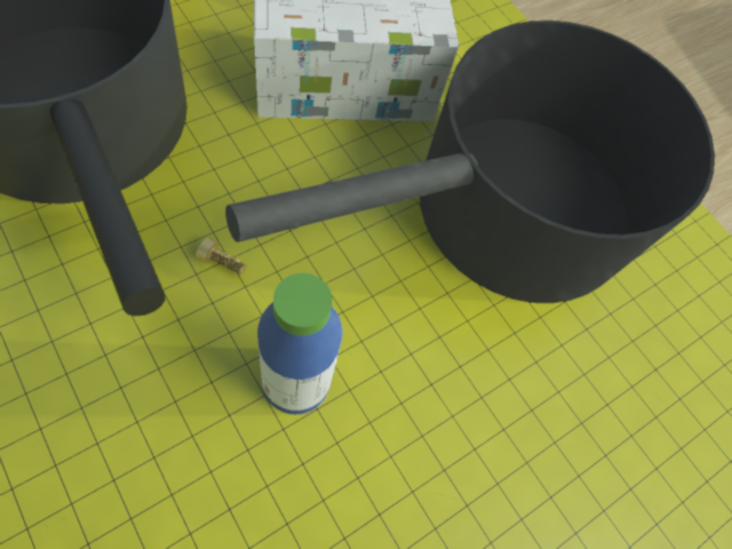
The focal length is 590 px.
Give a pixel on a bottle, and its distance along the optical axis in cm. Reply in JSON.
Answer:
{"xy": [299, 343], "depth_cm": 31.5}

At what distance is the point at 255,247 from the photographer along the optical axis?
1.573 feet

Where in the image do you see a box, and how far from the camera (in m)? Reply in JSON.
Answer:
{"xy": [352, 58], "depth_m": 0.483}

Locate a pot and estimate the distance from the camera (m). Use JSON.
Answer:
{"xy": [546, 149], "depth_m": 0.559}

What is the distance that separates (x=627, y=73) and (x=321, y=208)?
30.8 centimetres

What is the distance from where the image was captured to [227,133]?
0.525m

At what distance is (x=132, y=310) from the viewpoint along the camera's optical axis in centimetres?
30.6

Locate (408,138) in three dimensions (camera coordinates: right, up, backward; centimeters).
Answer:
(4.0, 12.5, -54.9)

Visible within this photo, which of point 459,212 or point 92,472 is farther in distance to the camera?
point 459,212

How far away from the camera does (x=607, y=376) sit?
469 mm

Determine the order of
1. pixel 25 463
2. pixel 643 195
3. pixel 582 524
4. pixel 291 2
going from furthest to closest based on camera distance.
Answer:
1. pixel 643 195
2. pixel 291 2
3. pixel 582 524
4. pixel 25 463

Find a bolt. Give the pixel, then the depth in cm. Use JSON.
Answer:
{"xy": [214, 254], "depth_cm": 45.8}

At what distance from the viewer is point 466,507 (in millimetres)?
412

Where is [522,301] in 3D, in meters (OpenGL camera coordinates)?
(0.129, -0.022, -0.489)

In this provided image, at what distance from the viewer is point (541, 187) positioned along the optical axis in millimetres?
539

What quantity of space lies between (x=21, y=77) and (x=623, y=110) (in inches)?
20.67

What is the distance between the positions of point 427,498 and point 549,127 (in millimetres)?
363

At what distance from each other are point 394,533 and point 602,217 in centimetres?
32.5

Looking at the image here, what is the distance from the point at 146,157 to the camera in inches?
18.85

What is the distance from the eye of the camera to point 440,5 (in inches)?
19.62

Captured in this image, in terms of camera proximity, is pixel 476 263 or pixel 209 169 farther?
pixel 209 169
